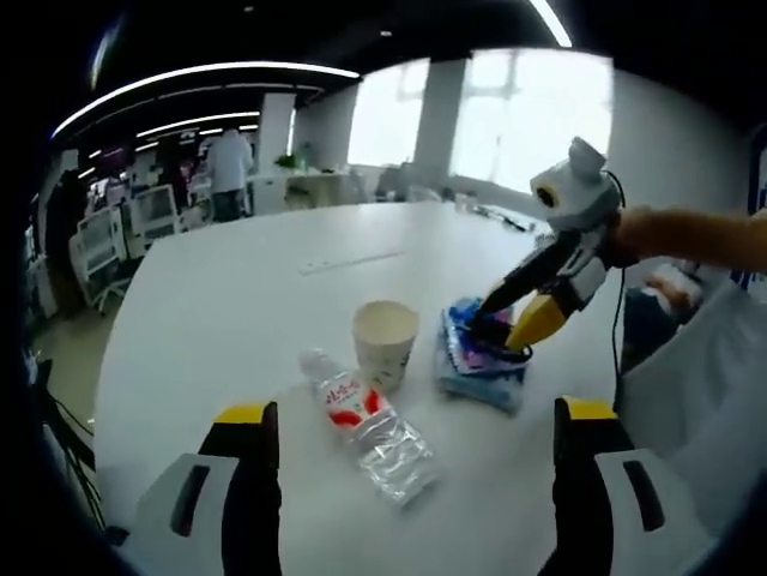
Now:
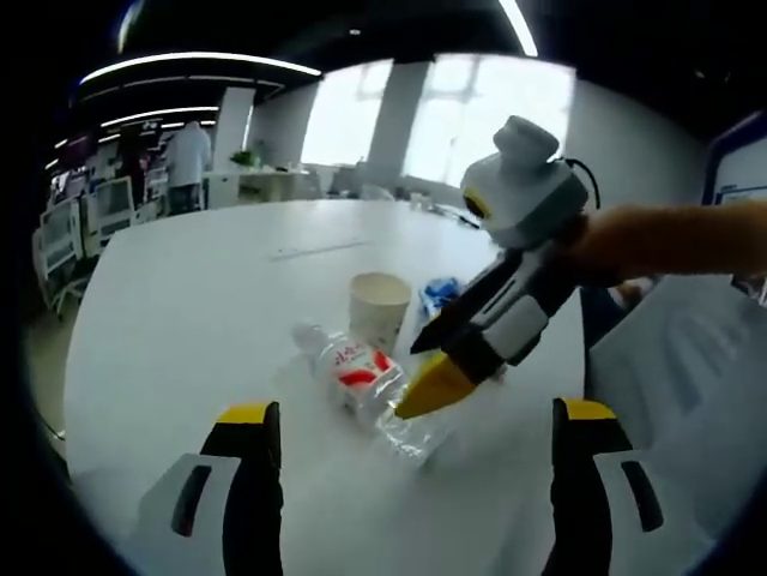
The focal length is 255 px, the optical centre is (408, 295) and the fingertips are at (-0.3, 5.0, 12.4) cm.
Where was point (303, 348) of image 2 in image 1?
[309, 375]
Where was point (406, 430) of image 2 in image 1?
[393, 469]
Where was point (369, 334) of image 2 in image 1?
[373, 368]
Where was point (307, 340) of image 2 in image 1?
[313, 368]
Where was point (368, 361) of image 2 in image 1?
[358, 403]
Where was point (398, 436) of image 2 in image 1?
[384, 474]
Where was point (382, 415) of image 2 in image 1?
[367, 455]
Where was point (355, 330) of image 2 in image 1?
[361, 363]
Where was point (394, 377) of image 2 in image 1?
[380, 422]
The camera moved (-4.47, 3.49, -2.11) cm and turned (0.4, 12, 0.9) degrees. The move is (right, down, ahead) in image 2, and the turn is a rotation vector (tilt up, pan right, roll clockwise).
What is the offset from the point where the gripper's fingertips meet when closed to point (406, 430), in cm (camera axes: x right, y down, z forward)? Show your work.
Match in image 1: (393, 469)
Lens distortion: large, but it mostly cancels out here
With the camera's turn undone = (393, 469) rotated by (-0.4, -12, -0.9) degrees = (341, 478)
Parallax in x = 341 - 406 = -65 px
Pixels from centre = 341 - 408 = -67 px
Depth = (focal length · move right - pixels from centre · move ahead) / parallax = (255 · (-4.47) - (-67) · (-2.11)) / (-65) = (-1139.85 - 141.37) / (-65) = -1281.22 / (-65) = 19.7 cm
Right of the camera ≈ -0.1 cm
Down from the camera ≈ 11.5 cm
From the fingertips = (right, down, depth) - fingertips = (-0.1, 11.5, 19.7) - (-0.3, 5.0, 12.4) = (0.2, 6.5, 7.3) cm
Between the fingers? no
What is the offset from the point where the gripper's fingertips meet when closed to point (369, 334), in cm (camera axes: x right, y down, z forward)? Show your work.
Match in image 1: (373, 368)
Lens distortion: small
With the camera's turn undone = (373, 368) rotated by (-0.4, -12, -0.9) degrees = (317, 375)
Parallax in x = 317 - 369 = -52 px
Pixels from centre = 317 - 408 = -91 px
Depth = (focal length · move right - pixels from centre · move ahead) / parallax = (255 · (-4.47) - (-91) · (-2.11)) / (-52) = (-1139.85 - 192.01) / (-52) = -1331.86 / (-52) = 25.6 cm
Right of the camera = (x - centre x) · depth / focal length = (369 - 408) · 25.6 / 255 = -3.9 cm
Down from the camera = (y - centre y) · depth / focal length = (334 - 295) · 25.6 / 255 = 3.9 cm
From the fingertips = (right, down, depth) - fingertips = (-3.9, 3.9, 25.6) - (-0.3, 5.0, 12.4) = (-3.6, -1.1, 13.2) cm
Between the fingers? no
